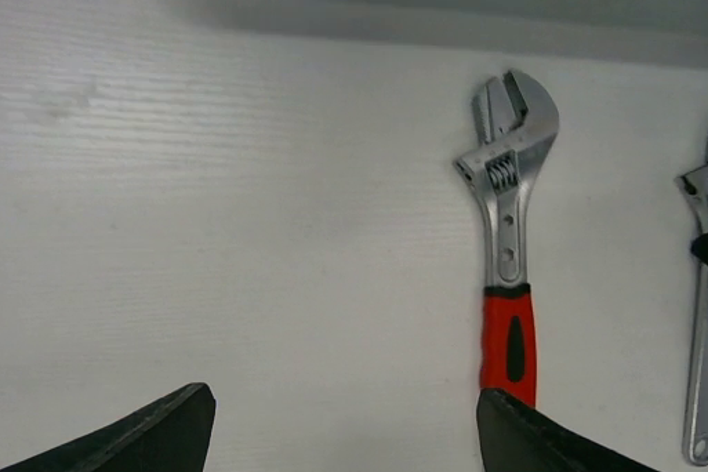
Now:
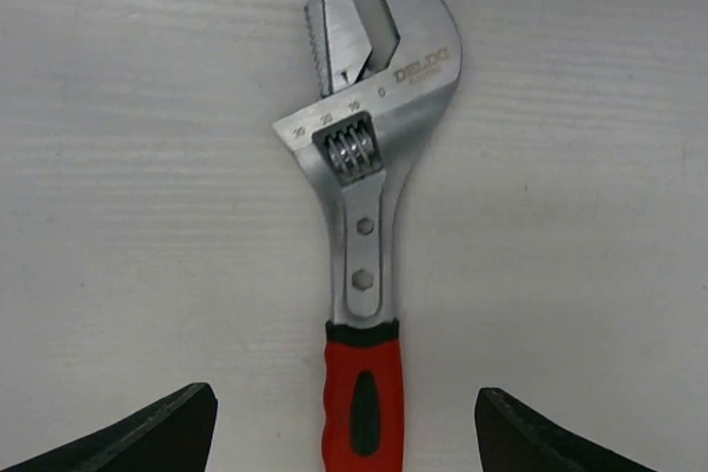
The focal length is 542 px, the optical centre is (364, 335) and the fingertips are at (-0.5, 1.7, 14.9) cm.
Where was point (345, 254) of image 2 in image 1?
[498, 238]
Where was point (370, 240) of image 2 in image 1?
[512, 229]
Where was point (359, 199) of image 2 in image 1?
[505, 203]
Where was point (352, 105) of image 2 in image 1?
[505, 146]
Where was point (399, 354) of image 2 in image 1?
[531, 305]
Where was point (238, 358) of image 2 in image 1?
[424, 319]
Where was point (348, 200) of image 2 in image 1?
[500, 204]
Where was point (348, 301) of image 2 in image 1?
[500, 269]
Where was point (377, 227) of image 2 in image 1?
[515, 220]
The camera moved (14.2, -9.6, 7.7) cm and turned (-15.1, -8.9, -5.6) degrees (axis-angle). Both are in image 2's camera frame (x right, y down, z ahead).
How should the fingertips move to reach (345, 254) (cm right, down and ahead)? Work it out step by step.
Match in image 1: (498, 238)
Lens distortion: small
With the camera's turn undone = (498, 238) rotated by (15.1, 8.9, 5.6) degrees = (627, 89)
Parallax in x = 627 - 345 = 282 px
Pixels from centre = 627 - 364 = 263 px
Depth = (focal length * move right - pixels from centre * move ahead) / parallax = (542 * 14.2 - 263 * 7.7) / 282 = (7696.4 - 2025.1) / 282 = 5671.3 / 282 = 20.1 cm
Right of the camera = (x - centre x) * depth / focal length = (345 - 364) * 20.1 / 542 = -0.7 cm
Down from the camera = (y - centre y) * depth / focal length = (254 - 335) * 20.1 / 542 = -3.0 cm
Offset = (right, down, depth) - fingertips = (-0.7, -3.0, 20.1) - (-0.5, 1.7, 14.9) = (-0.2, -4.7, 5.2) cm
Between the fingers? no
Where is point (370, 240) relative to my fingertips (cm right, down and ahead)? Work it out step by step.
Match in image 1: (512, 229)
Lens distortion: small
With the camera's turn undone = (512, 229) rotated by (15.1, 8.9, 5.6) degrees = (646, 79)
Parallax in x = 646 - 370 = 276 px
Pixels from centre = 646 - 364 = 282 px
Depth = (focal length * move right - pixels from centre * move ahead) / parallax = (542 * 14.2 - 282 * 7.7) / 276 = (7696.4 - 2171.4) / 276 = 5525 / 276 = 20.0 cm
Right of the camera = (x - centre x) * depth / focal length = (370 - 364) * 20.0 / 542 = 0.2 cm
Down from the camera = (y - centre y) * depth / focal length = (240 - 335) * 20.0 / 542 = -3.5 cm
Offset = (right, down, depth) - fingertips = (0.2, -3.5, 20.0) - (-0.5, 1.7, 14.9) = (0.7, -5.2, 5.1) cm
Between the fingers? no
